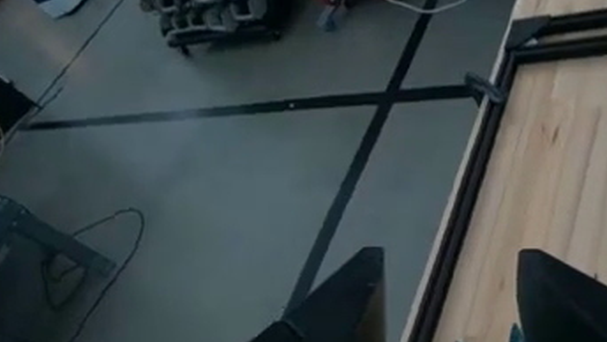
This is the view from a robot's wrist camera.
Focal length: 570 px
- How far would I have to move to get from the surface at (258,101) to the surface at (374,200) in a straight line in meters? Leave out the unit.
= 1.17
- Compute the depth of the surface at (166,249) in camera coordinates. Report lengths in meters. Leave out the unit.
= 2.66
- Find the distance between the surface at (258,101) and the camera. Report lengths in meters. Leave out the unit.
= 3.04
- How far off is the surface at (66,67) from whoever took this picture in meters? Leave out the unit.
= 5.20
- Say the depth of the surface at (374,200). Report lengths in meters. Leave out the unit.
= 2.09
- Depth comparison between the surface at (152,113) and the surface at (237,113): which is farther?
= surface at (152,113)
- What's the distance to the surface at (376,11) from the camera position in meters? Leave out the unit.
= 2.93
